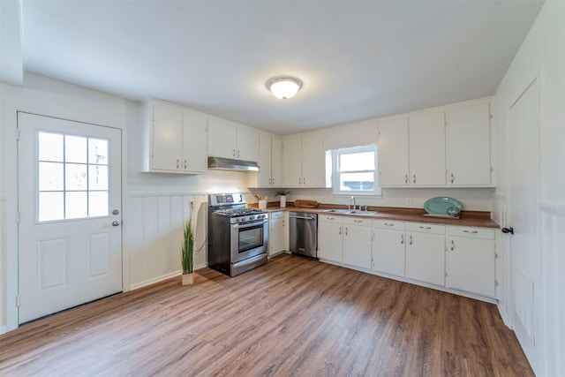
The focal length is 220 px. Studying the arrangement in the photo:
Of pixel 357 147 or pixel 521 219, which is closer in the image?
pixel 521 219

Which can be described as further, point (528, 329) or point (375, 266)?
point (375, 266)

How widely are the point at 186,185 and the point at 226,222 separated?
0.87m

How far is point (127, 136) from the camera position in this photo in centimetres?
285

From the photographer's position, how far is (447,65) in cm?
203

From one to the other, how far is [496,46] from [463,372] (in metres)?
2.49

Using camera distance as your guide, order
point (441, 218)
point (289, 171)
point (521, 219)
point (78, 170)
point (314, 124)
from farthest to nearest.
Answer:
point (289, 171) → point (314, 124) → point (441, 218) → point (78, 170) → point (521, 219)

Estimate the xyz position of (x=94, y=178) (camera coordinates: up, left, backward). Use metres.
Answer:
(0.11, 2.22, -2.59)

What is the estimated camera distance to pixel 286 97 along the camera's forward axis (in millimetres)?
2406

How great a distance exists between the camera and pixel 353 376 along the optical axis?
154cm

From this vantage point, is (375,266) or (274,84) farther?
(375,266)

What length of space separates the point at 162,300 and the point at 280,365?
1.68 metres

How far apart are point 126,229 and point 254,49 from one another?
2.65 meters

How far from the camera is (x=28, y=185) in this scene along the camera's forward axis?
84.8 inches

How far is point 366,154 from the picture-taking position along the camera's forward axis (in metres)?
4.07

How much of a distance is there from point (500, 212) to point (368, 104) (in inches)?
76.6

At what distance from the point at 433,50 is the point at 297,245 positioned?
11.0 ft

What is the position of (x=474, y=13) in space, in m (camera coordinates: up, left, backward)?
(1.13, -1.25, -1.43)

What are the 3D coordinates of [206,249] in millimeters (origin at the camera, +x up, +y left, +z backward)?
(-1019, 1278, -3682)

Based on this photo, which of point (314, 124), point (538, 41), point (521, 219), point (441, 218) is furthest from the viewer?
point (314, 124)

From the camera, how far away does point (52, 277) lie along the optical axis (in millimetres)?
2297

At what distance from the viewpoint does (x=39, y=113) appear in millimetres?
2215

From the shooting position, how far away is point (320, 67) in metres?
2.06
